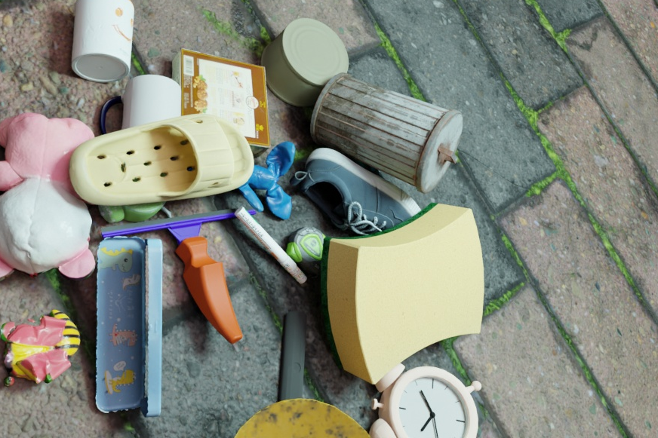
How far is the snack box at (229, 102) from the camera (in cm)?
104.6
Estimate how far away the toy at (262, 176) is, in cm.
100.2
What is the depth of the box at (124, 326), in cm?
82.1
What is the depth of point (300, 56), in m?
1.097
